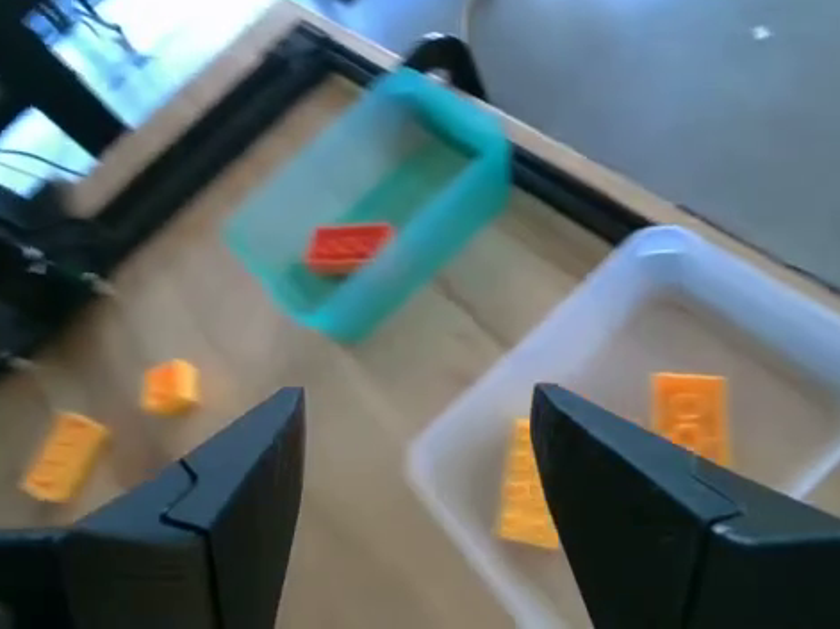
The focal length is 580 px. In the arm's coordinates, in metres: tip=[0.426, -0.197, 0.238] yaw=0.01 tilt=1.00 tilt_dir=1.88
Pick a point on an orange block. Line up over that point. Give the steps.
Orange block: pixel (689, 396)
Going straight down, the gripper lands at: (585, 583)
Error right in the picture ~ 0.069 m
Error up in the picture ~ 0.078 m
Picture right, in the arm's axes = (cos(yaw), sin(yaw)) = (cos(0.01), sin(0.01)) = (1.000, 0.010)
Picture up, in the arm's axes = (-sin(yaw), cos(yaw)) = (-0.010, 1.000)
Move = error right * picture right + error up * picture up = 0.069 * (1.000, 0.010) + 0.078 * (-0.010, 1.000) = (0.068, 0.079) m
Goal = tip + move = (0.426, -0.197) + (0.068, 0.079) = (0.494, -0.118) m
Distance to move = sqrt(0.068**2 + 0.079**2) = 0.104 m
Lined up already (within 0.02 m)? 0.104 >= 0.02, so no
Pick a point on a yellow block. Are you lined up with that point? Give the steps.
Yellow block: pixel (170, 396)
Going straight down, the gripper lands at: (585, 583)
Error right in the picture ~ -0.270 m
Error up in the picture ~ 0.138 m
Picture right, in the arm's axes = (cos(yaw), sin(yaw)) = (cos(0.01), sin(0.01)) = (1.000, 0.010)
Picture up, in the arm's axes = (-sin(yaw), cos(yaw)) = (-0.010, 1.000)
Move = error right * picture right + error up * picture up = -0.270 * (1.000, 0.010) + 0.138 * (-0.010, 1.000) = (-0.271, 0.135) m
Goal = tip + move = (0.426, -0.197) + (-0.271, 0.135) = (0.155, -0.062) m
Distance to move = sqrt((-0.271)**2 + 0.135**2) = 0.303 m
Lined up (within 0.02 m)? 0.303 >= 0.02, so no
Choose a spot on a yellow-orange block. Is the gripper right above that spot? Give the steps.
Yellow-orange block: pixel (70, 449)
Going straight down, the gripper lands at: (585, 583)
Error right in the picture ~ -0.366 m
Error up in the picture ~ 0.110 m
Picture right, in the arm's axes = (cos(yaw), sin(yaw)) = (cos(0.01), sin(0.01)) = (1.000, 0.010)
Picture up, in the arm's axes = (-sin(yaw), cos(yaw)) = (-0.010, 1.000)
Move = error right * picture right + error up * picture up = -0.366 * (1.000, 0.010) + 0.110 * (-0.010, 1.000) = (-0.367, 0.106) m
Goal = tip + move = (0.426, -0.197) + (-0.367, 0.106) = (0.059, -0.091) m
Distance to move = sqrt((-0.367)**2 + 0.106**2) = 0.382 m
Lined up (within 0.02 m)? 0.382 >= 0.02, so no
